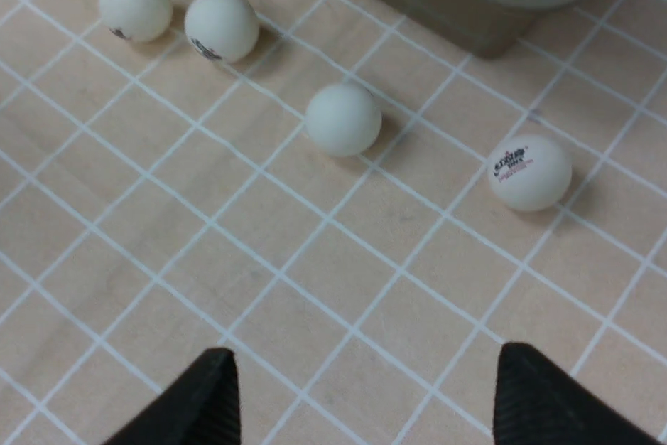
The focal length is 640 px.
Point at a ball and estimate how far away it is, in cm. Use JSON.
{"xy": [528, 168], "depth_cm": 30.9}
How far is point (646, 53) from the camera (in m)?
0.377
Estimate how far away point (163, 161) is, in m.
0.356
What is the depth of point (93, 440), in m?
0.301
